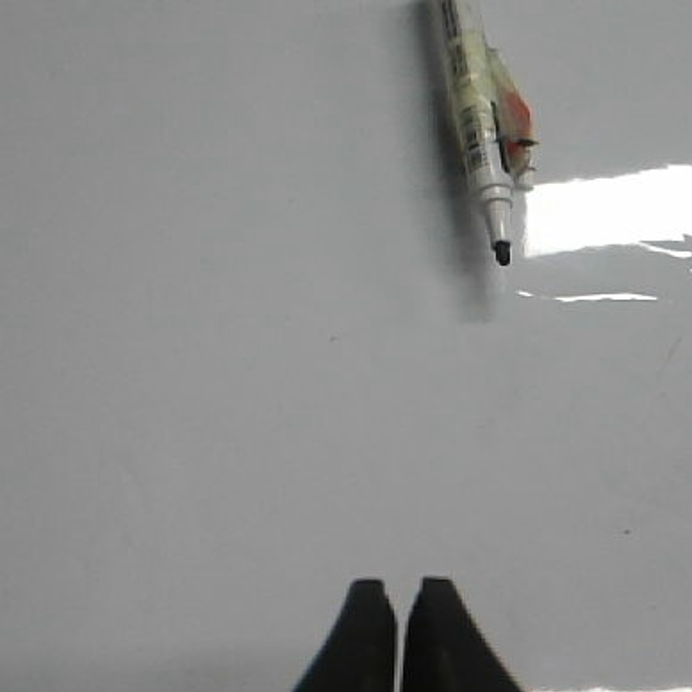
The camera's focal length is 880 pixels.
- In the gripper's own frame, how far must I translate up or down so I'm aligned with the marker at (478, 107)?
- The up/down offset of the marker at (478, 107) from the tool axis, in gripper coordinates, is 57 mm up.
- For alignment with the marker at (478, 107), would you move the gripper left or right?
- Relative to my fingers, the marker at (478, 107) is on my right.
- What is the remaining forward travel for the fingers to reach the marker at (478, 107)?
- The axial distance from the jaws to the marker at (478, 107) is 215 mm.
